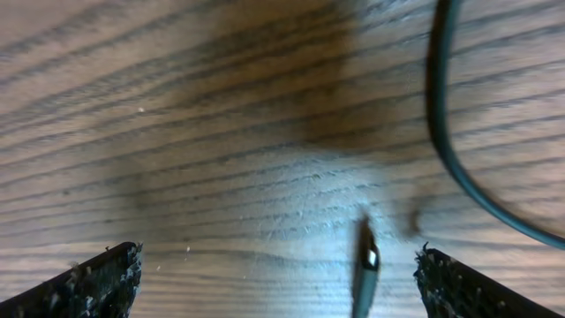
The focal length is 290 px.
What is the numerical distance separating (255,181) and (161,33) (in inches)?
2.16

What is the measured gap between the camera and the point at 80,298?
68 millimetres

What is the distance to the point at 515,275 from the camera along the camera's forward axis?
0.107 m

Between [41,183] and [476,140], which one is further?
[41,183]

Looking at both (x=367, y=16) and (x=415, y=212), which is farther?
(x=415, y=212)

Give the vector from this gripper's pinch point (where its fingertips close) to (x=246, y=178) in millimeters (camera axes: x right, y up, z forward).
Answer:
(-12, 27, 6)

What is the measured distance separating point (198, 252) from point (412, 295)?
0.090m

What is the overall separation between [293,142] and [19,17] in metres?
0.091

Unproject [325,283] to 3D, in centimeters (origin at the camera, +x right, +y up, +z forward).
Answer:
(1.7, -5.1, 11.9)

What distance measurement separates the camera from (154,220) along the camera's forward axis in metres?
0.114

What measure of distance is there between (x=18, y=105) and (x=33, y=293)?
0.072 meters

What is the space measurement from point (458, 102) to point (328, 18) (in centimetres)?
4.5

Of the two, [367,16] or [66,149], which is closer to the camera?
[367,16]

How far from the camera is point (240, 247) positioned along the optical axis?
0.116 m

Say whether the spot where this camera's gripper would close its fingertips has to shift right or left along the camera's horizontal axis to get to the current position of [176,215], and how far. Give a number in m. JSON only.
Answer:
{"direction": "left", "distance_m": 0.041}

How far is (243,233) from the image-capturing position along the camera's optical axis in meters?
0.113

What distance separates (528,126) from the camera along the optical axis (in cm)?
8.4

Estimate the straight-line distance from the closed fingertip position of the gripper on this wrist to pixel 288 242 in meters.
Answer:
0.017

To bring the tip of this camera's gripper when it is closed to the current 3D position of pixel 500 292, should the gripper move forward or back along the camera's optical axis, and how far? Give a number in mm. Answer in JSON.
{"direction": "back", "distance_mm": 30}

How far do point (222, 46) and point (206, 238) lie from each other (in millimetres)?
74

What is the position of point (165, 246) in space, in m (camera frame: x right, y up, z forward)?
(-0.049, -0.037, 0.120)

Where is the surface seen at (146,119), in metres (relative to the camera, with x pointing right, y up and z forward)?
(-0.046, 0.013, 0.096)

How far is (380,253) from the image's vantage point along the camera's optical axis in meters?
0.109

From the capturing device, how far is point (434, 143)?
89 mm

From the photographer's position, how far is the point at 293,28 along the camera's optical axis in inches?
3.12
